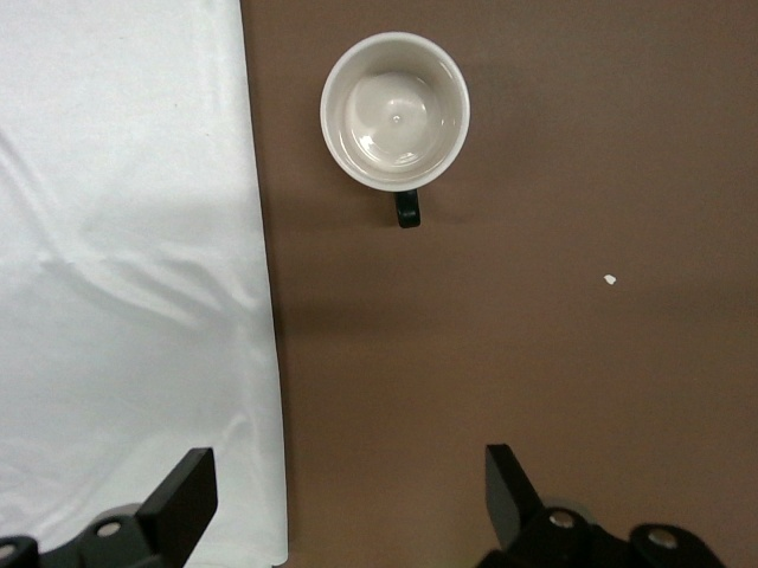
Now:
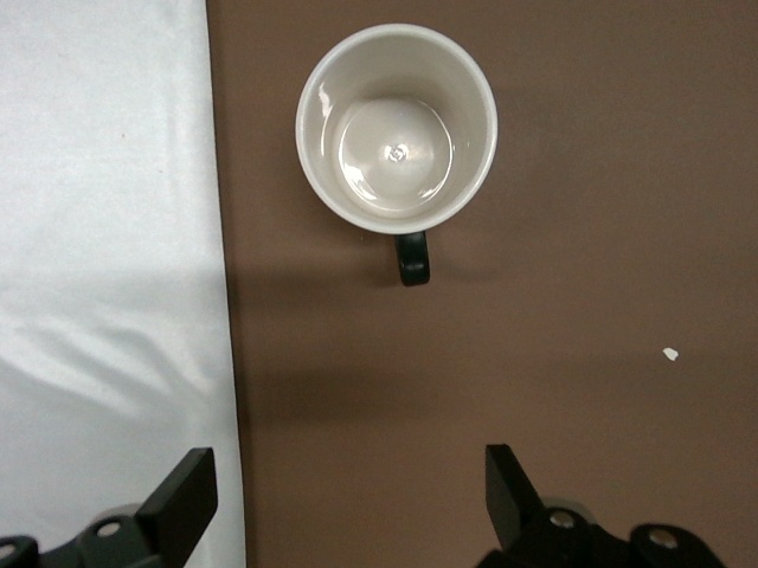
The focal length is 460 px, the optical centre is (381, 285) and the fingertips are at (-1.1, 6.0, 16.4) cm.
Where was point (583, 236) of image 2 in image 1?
[545, 185]
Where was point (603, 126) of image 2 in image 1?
[564, 94]
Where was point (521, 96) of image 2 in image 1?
[498, 70]
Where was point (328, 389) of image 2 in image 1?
[344, 308]
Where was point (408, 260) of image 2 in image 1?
[403, 209]
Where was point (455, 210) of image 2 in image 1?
[437, 173]
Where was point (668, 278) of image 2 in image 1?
[611, 219]
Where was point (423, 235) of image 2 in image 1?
[415, 191]
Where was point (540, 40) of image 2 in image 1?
[514, 23]
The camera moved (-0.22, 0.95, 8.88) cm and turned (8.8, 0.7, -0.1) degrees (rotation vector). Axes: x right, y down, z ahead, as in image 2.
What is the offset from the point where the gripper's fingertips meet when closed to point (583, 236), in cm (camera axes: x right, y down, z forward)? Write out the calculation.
Same point in image 1: (545, 185)
Lens distortion: small
Without the rotation = (545, 185) rotated by (-8.8, -0.7, 0.1) degrees = (535, 258)
Shift in x = 535 - 583 = -48 px
Pixels from centre = 535 - 381 = 154 px
Depth = (focal length × move right - pixels from centre × move ahead) / shift = (460 × (-0.22) - 154 × 8.88) / (-48) = (-101.2 - 1367.52) / (-48) = -1468.72 / (-48) = 30.6 cm
Right of the camera = (x - centre x) × depth / focal length = (583 - 381) × 30.6 / 460 = 13.4 cm
Down from the camera = (y - centre y) × depth / focal length = (236 - 285) × 30.6 / 460 = -3.3 cm
Offset = (right, down, depth) - fingertips = (13.4, -3.3, 30.6) - (-1.1, 6.0, 16.4) = (14.5, -9.3, 14.2) cm
If I closed now, would that point be between the fingertips? no
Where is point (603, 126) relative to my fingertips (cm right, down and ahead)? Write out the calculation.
Same point in image 1: (564, 94)
Lens distortion: small
Without the rotation = (564, 94) rotated by (-8.8, -0.7, 0.1) degrees = (549, 173)
Shift in x = 549 - 603 = -54 px
Pixels from centre = 549 - 381 = 168 px
Depth = (focal length × move right - pixels from centre × move ahead) / shift = (460 × (-0.22) - 168 × 8.88) / (-54) = (-101.2 - 1491.84) / (-54) = -1593.04 / (-54) = 29.5 cm
Right of the camera ≈ 14.3 cm
Down from the camera ≈ -10.4 cm
Offset = (right, down, depth) - fingertips = (14.3, -10.4, 29.5) - (-1.1, 6.0, 16.4) = (15.4, -16.4, 13.1) cm
If I closed now, would that point be between the fingertips? no
